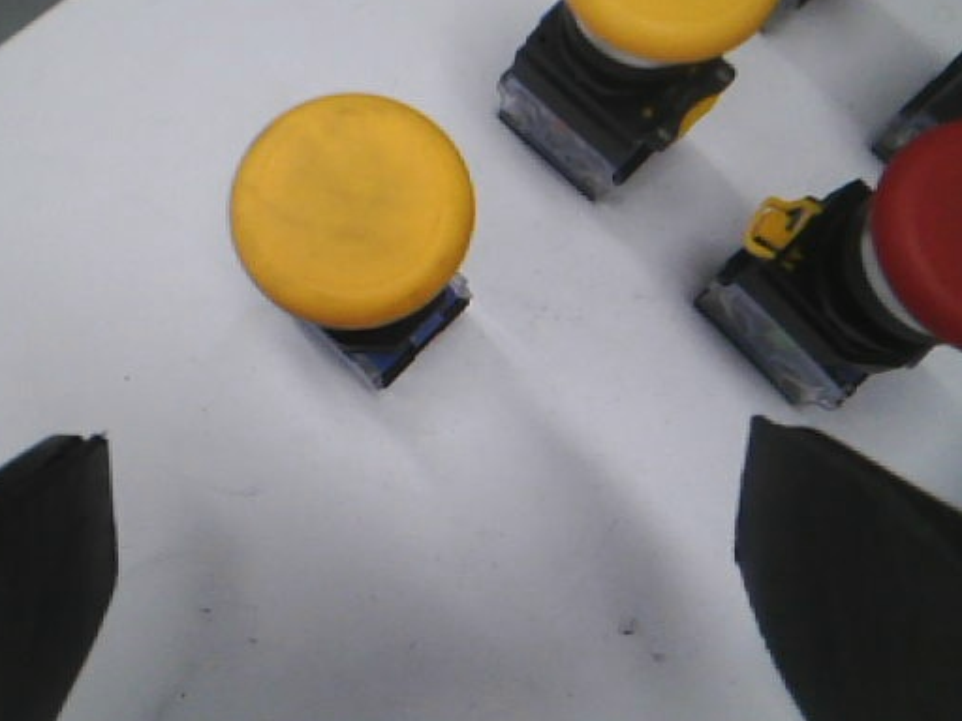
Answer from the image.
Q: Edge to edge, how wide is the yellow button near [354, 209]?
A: 4 cm.
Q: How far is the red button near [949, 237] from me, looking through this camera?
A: 14 cm.
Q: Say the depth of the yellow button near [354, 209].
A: 14 cm.
